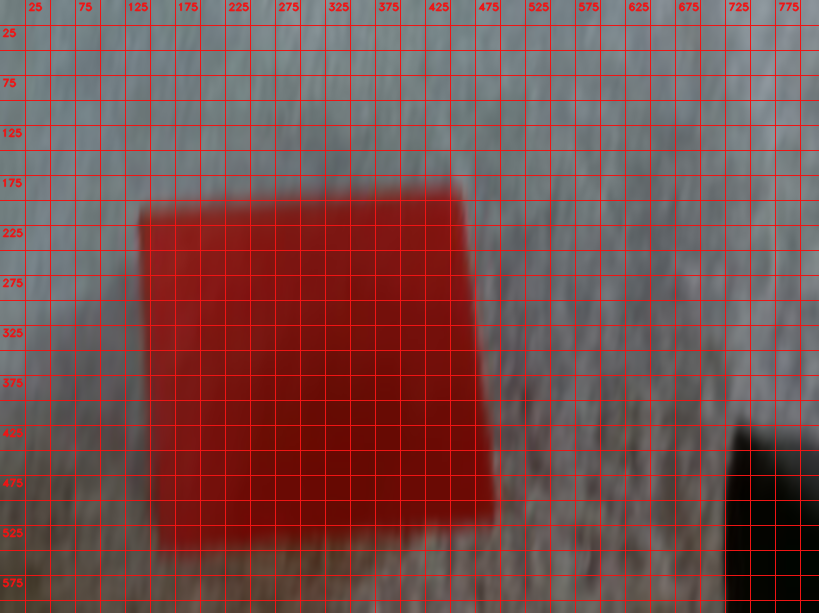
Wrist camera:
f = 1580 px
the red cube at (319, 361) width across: 4 centimetres
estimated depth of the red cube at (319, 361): 19 centimetres
